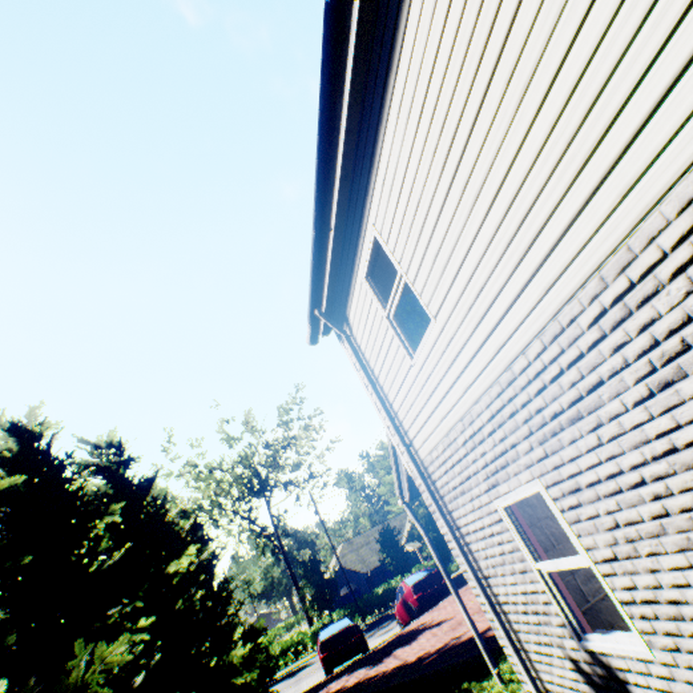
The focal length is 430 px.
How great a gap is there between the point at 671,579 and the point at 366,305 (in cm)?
469

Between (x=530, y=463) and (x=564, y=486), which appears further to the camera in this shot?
(x=530, y=463)

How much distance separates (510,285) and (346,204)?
3.12 meters

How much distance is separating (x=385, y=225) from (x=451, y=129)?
64.3 inches

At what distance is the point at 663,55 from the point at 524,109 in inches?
35.2

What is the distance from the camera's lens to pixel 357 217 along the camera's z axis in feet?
19.1

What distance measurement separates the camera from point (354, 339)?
7.41 m

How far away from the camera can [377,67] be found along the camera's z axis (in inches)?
171

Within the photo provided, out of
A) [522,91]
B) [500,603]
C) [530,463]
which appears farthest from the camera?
[500,603]

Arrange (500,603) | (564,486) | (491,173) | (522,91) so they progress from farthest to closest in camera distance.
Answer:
(500,603) → (564,486) → (491,173) → (522,91)

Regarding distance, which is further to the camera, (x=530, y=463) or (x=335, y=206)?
(x=335, y=206)

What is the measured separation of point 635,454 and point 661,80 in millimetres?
2226

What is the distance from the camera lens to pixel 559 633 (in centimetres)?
434

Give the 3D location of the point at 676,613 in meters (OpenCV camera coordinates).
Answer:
(2.40, 1.95, 2.90)

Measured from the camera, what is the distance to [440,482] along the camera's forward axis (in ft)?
19.5

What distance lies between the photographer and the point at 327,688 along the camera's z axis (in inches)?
456

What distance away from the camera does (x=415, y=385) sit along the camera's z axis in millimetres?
5723

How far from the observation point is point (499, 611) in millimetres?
5476

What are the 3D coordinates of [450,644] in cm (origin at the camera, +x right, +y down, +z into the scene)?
(245, 702, 950)

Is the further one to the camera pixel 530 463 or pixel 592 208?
pixel 530 463

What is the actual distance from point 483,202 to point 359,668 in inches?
534

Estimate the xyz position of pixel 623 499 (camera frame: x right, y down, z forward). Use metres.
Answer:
(2.08, 1.15, 3.06)

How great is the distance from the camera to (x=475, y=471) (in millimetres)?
4945
